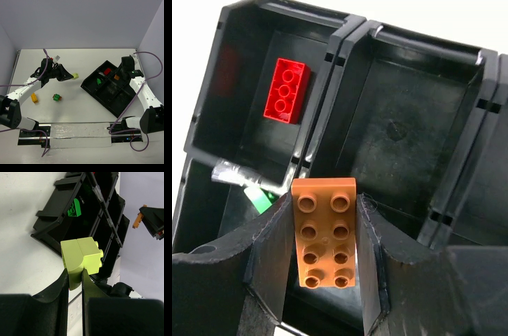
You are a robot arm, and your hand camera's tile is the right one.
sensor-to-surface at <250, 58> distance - 29.1 cm.
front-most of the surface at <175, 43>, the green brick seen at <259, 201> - The green brick seen at <259, 201>.
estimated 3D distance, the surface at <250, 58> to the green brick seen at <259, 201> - 15.6 cm.
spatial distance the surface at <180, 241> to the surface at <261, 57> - 22.3 cm.
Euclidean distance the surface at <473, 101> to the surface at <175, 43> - 36.5 cm.
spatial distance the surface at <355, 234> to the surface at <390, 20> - 24.0 cm.
